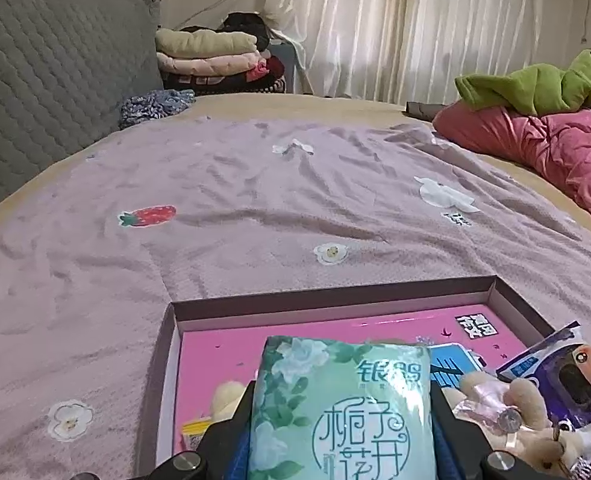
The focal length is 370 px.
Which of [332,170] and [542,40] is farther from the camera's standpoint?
[542,40]

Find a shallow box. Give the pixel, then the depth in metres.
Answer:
(326, 298), 0.302 metres

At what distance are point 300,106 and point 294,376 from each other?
1302 mm

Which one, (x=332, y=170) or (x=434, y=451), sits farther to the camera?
(x=332, y=170)

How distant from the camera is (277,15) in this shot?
7.563ft

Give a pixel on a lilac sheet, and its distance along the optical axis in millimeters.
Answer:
(241,187), 529 millimeters

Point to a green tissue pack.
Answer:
[344, 470]

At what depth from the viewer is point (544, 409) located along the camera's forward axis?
16.3cm

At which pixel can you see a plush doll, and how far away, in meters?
(525,409), 0.170 meters

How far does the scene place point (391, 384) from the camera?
0.091m

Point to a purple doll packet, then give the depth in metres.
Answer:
[585,385], 0.173 metres

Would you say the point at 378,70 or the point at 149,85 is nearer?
the point at 149,85

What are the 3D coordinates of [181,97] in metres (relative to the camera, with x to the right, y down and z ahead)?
(-0.448, -0.553, 1.310)

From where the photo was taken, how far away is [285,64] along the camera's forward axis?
2.390 m

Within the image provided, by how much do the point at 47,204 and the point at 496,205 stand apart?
714 mm

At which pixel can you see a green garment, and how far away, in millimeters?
[561,84], 800 millimeters

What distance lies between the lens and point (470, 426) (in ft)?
0.261

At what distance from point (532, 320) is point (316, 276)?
0.206 metres

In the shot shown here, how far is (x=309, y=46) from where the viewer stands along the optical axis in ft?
7.998

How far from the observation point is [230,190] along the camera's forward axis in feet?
1.700

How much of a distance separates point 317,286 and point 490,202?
0.380 meters

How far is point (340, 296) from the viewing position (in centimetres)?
30.4

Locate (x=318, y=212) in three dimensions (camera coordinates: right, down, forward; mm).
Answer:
(28, -35, 467)
